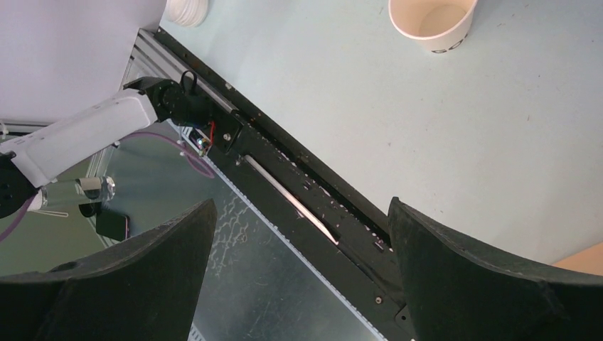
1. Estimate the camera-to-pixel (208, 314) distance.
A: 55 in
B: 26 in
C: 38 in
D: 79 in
B
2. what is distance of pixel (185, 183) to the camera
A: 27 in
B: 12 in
A
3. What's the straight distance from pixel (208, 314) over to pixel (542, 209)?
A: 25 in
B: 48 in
A
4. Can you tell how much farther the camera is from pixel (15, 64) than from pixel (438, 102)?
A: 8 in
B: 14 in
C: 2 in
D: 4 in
A
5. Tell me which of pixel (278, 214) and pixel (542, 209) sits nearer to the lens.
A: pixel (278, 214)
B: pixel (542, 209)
B
